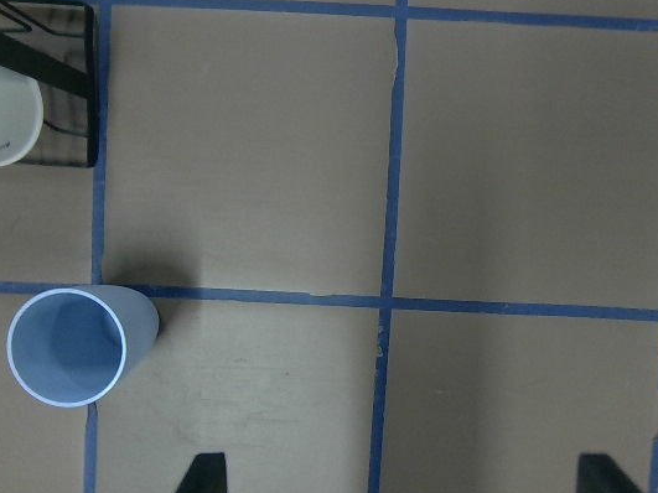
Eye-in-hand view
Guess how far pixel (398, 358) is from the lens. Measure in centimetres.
48.2 centimetres
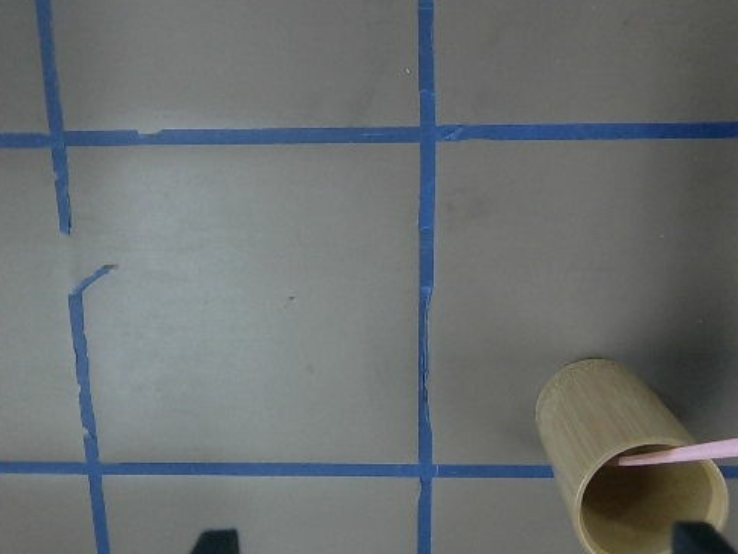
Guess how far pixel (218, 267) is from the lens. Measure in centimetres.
48.8 centimetres
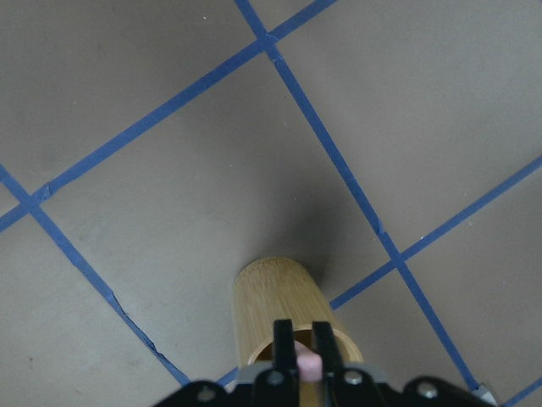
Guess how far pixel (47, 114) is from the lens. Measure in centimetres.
31.1 centimetres
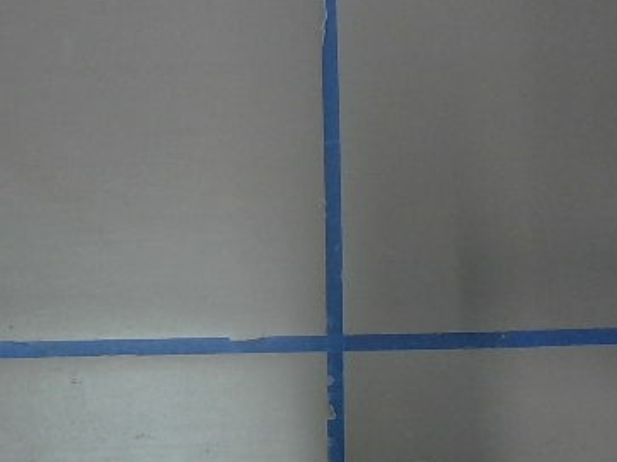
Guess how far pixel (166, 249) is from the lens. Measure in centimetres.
47.8 centimetres
